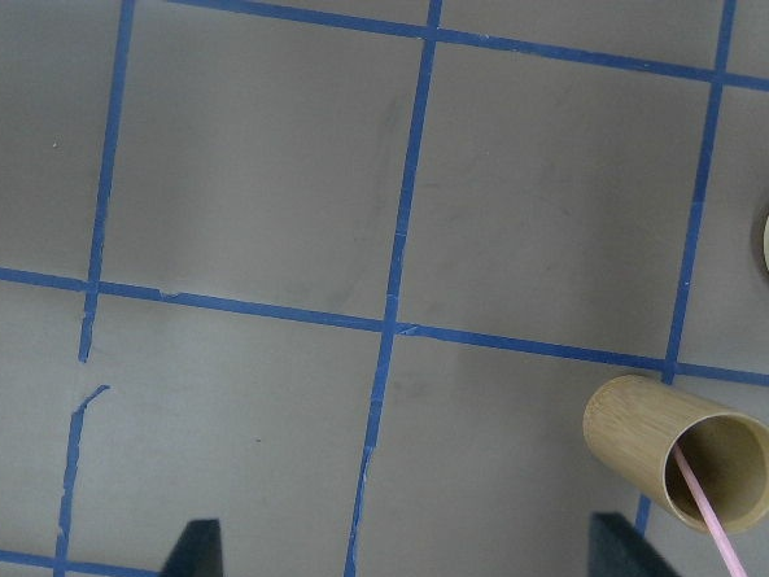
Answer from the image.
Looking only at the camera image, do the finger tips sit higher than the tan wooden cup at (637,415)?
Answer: No.
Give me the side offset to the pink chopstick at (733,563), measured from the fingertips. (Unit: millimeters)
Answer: Right 213 millimeters.
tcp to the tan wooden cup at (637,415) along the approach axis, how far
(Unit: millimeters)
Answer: 267 millimeters.
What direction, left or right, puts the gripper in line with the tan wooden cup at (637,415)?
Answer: Right.
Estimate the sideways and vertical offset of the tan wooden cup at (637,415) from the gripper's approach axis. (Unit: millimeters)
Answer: Right 187 millimeters, then down 46 millimeters.
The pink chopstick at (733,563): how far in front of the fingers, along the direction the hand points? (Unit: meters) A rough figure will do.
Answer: 0.19 meters.
